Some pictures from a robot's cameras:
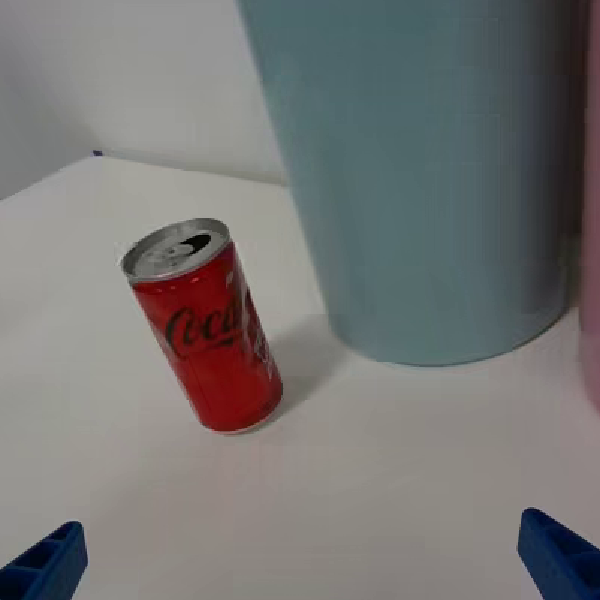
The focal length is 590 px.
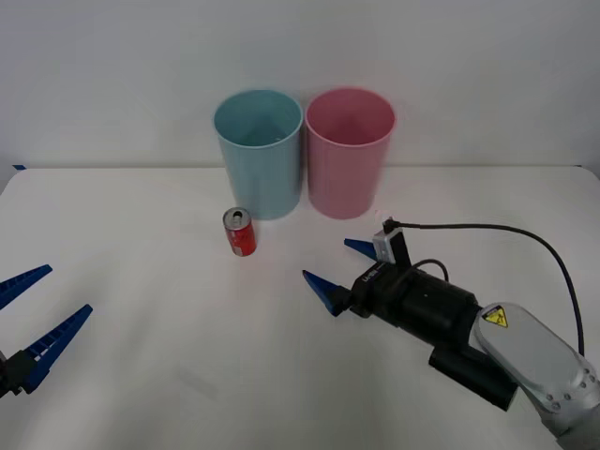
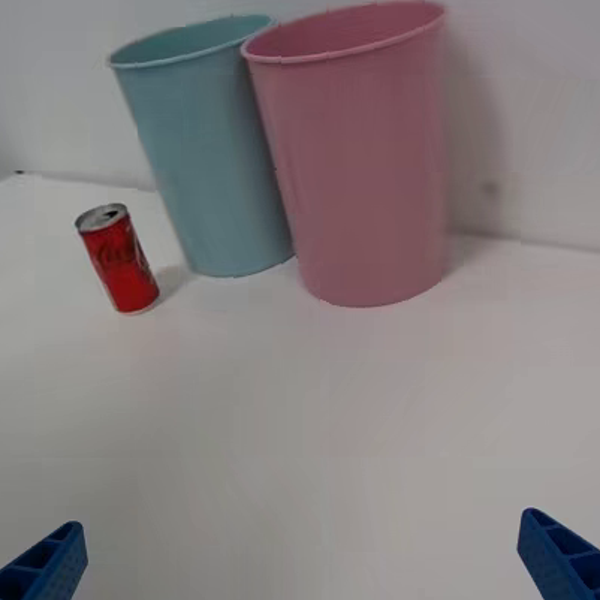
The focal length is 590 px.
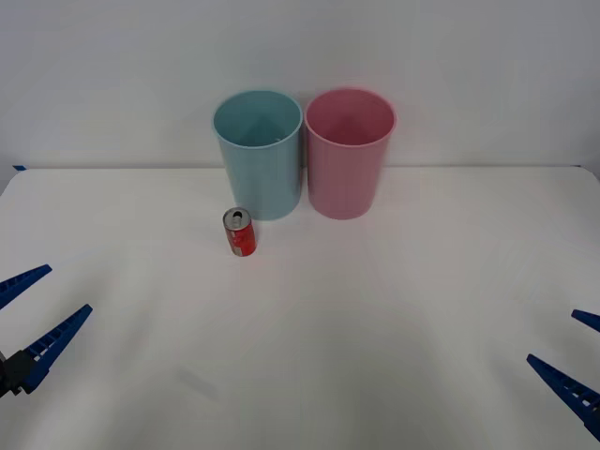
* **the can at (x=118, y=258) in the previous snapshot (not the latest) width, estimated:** 0.050 m
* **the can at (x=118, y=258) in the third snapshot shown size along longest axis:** 0.113 m
